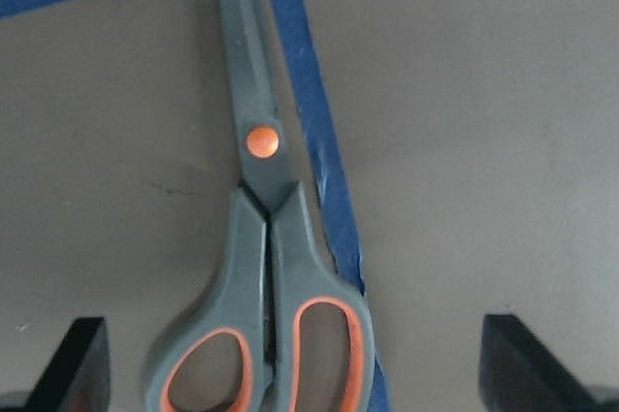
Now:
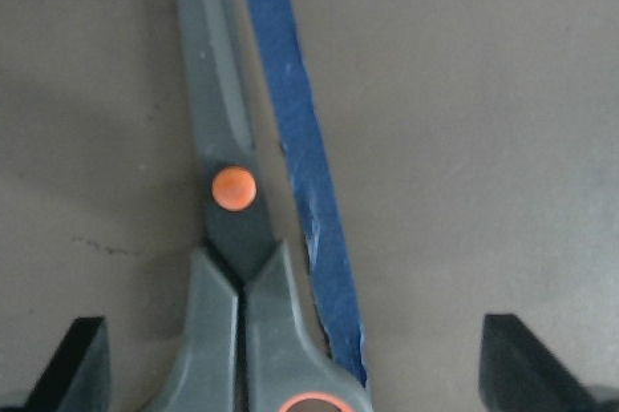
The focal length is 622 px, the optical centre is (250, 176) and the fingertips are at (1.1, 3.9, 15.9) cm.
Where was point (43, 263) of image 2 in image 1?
[119, 202]
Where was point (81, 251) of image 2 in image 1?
[148, 192]
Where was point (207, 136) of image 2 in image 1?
[242, 103]
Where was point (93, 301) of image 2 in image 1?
[156, 229]
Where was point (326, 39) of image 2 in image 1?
[330, 28]
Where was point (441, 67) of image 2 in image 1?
[418, 47]
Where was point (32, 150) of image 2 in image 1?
[112, 117]
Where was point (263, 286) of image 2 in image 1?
[285, 216]
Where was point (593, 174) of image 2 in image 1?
[539, 129]
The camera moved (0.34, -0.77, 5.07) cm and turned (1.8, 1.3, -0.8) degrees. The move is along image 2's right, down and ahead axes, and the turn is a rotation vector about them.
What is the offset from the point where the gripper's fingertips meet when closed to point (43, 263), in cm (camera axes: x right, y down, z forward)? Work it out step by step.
Match in image 1: (119, 202)
Lens distortion: small
Without the rotation = (119, 202) rotated by (-1.8, -1.3, 0.8) degrees = (103, 220)
Shift in x = 103 - 43 = 60 px
Pixels from centre = 103 - 250 = -147 px
Depth = (focal length · move right - pixels from centre · move ahead) / shift = (622 · 0.34 - (-147) · 5.07) / 60 = (211.48 - (-745.29)) / 60 = 956.77 / 60 = 15.9 cm
Right of the camera = (x - centre x) · depth / focal length = (43 - 250) · 15.9 / 622 = -5.3 cm
Down from the camera = (y - centre y) · depth / focal length = (263 - 176) · 15.9 / 622 = 2.2 cm
From the fingertips = (right, down, depth) - fingertips = (-5.3, 2.2, 15.9) - (1.1, 3.9, 15.9) = (-6.4, -1.7, 0.0) cm
If I closed now, would that point be between the fingertips? no
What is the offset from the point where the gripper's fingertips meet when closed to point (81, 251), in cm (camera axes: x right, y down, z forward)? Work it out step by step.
Match in image 1: (148, 192)
Lens distortion: small
Without the rotation = (148, 192) rotated by (-1.8, -1.3, 0.8) degrees = (133, 210)
Shift in x = 133 - 81 = 52 px
Pixels from centre = 133 - 250 = -117 px
Depth = (focal length · move right - pixels from centre · move ahead) / shift = (622 · 0.34 - (-117) · 5.07) / 52 = (211.48 - (-593.19)) / 52 = 804.67 / 52 = 15.5 cm
Right of the camera = (x - centre x) · depth / focal length = (81 - 250) · 15.5 / 622 = -4.2 cm
Down from the camera = (y - centre y) · depth / focal length = (251 - 176) · 15.5 / 622 = 1.9 cm
From the fingertips = (right, down, depth) - fingertips = (-4.2, 1.9, 15.5) - (1.1, 3.9, 15.9) = (-5.3, -2.0, -0.4) cm
If I closed now, would that point be between the fingertips? no
